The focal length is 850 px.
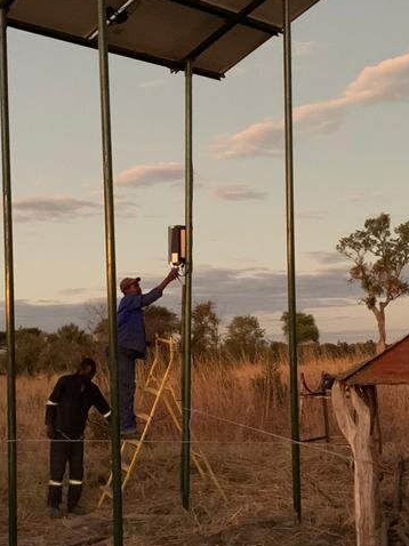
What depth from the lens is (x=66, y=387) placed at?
986cm

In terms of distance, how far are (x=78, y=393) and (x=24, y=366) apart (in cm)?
1708

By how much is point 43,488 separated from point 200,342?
15.4 m

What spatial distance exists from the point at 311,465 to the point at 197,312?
2000 centimetres

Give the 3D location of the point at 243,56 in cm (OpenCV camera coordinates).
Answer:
(47, -254, 1022)

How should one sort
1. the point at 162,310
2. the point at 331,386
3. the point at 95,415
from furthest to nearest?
1. the point at 162,310
2. the point at 95,415
3. the point at 331,386

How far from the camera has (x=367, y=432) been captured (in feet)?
21.5

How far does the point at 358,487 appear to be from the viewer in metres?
6.68

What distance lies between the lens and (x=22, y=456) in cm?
1260

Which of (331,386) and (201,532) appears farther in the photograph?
(201,532)

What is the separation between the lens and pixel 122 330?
32.9 ft

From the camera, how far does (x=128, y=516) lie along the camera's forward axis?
923 centimetres

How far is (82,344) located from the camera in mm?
29078

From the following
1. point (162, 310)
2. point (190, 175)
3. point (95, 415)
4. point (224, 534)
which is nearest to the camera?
point (224, 534)

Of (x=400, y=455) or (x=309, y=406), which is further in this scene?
(x=309, y=406)

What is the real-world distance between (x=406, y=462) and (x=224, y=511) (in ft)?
7.19

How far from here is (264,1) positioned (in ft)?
30.0

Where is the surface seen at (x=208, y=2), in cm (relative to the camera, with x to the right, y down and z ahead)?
(4, -284, 917)

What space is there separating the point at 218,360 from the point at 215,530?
8968mm

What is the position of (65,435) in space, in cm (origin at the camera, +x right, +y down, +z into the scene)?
(-159, 188, 965)

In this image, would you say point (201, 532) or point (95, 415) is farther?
point (95, 415)

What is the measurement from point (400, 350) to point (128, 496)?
5448 millimetres

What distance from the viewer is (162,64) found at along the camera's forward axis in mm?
10250
